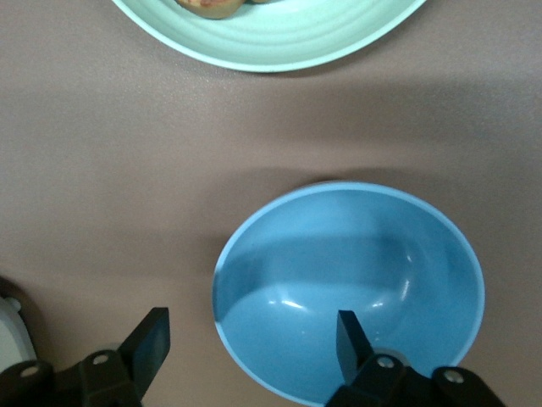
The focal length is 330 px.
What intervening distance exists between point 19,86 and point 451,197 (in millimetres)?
270

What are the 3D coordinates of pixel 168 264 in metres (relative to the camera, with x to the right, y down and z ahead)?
(-0.074, 0.041, 0.230)

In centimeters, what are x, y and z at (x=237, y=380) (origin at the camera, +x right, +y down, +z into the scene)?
(-2.9, 13.8, 26.0)

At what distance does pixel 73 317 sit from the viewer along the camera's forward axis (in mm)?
254

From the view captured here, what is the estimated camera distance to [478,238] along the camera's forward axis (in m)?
0.205

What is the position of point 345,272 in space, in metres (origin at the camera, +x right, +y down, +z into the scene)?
(0.047, 0.043, 0.215)

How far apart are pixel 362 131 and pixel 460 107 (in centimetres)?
5.4

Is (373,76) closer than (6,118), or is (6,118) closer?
(373,76)

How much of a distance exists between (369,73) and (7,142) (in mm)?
229

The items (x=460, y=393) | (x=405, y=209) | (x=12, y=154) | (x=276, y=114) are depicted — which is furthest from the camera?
(x=12, y=154)

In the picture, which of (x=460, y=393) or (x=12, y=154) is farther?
(x=12, y=154)

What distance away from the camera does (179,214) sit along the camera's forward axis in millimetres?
217

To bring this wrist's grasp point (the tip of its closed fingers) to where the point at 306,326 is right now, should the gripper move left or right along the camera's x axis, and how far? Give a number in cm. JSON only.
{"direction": "right", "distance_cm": 3.2}

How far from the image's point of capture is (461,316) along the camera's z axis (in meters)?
0.168

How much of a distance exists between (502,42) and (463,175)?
7.1cm

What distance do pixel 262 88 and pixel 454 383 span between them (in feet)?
0.529

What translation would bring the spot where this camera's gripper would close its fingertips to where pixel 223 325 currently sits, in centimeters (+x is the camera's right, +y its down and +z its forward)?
(-1.7, 0.1, 1.1)

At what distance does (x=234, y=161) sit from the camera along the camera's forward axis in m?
0.202

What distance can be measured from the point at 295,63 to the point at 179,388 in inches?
10.27

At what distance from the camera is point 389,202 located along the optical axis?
17.1 cm

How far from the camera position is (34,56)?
191mm

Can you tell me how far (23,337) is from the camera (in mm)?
243

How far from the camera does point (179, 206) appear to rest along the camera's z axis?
0.215 m

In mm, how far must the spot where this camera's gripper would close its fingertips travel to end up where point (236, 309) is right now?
28

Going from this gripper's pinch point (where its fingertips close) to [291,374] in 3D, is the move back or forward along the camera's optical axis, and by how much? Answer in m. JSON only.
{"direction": "forward", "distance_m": 0.032}

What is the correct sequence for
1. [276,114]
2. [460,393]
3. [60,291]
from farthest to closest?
[60,291] → [276,114] → [460,393]

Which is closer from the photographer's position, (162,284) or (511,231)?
(511,231)
